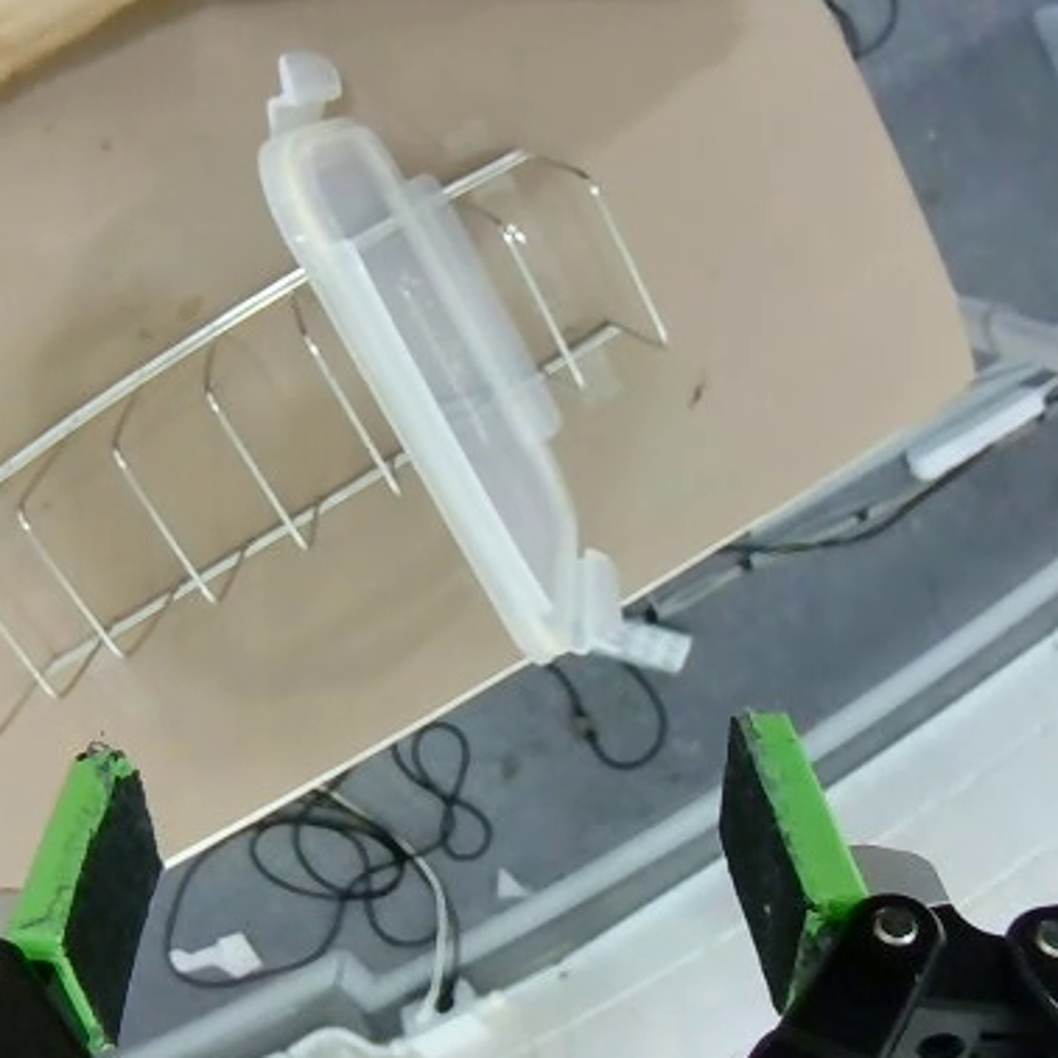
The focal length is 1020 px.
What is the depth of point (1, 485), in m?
0.420
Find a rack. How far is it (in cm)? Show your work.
Location: (200, 577)
Endpoints: (72, 412), (185, 598)
Size in pixels = sqrt((185 - 72)**2 + (598 - 412)**2) = 218 px
True size ~ 9.6 cm
Distance = focal length * true size / size in pixels = 1020 * 9.6 / 218 = 44.9 cm
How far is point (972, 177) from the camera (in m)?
1.316
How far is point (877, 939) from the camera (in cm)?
8.8
